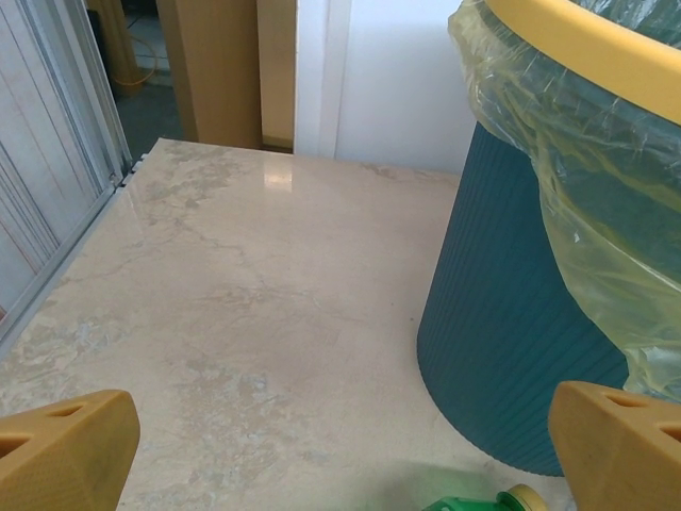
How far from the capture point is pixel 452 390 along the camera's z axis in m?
0.32

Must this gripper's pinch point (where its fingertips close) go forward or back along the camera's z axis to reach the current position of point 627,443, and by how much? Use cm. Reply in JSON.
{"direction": "back", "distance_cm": 2.6}

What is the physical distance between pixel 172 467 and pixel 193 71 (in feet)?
3.78

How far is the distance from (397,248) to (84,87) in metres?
0.41

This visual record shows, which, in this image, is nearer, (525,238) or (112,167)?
(525,238)

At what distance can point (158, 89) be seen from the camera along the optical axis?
2245mm

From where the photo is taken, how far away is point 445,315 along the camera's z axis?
12.35 inches

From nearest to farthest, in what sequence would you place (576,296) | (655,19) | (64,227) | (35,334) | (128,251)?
(576,296), (655,19), (35,334), (128,251), (64,227)

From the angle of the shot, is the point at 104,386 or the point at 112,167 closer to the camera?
the point at 104,386

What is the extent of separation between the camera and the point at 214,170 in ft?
1.81

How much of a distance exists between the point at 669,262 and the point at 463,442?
25.0 cm

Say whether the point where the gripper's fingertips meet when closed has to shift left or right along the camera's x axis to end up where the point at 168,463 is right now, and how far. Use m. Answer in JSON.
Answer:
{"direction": "left", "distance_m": 0.126}

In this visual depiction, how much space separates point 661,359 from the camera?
16.1 cm

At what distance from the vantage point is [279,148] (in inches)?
24.59

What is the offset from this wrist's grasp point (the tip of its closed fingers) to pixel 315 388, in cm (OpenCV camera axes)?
(-1.9, 8.2, 26.4)

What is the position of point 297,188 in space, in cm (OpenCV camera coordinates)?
(-5.1, -8.3, 54.3)

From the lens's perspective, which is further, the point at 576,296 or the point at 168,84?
the point at 168,84

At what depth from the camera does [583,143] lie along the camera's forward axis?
0.445ft

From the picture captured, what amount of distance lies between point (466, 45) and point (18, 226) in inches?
18.70

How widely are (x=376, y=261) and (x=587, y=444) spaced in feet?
1.28

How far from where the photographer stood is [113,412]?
87 mm

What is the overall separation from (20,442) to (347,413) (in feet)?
0.98

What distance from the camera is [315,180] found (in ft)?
1.83

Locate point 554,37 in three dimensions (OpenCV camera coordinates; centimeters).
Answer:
(7.3, -7.1, 13.6)

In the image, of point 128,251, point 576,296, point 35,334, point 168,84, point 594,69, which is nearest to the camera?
point 594,69

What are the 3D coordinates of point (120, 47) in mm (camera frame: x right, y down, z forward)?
(-1073, -1023, 2044)

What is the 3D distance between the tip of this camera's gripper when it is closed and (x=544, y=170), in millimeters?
119
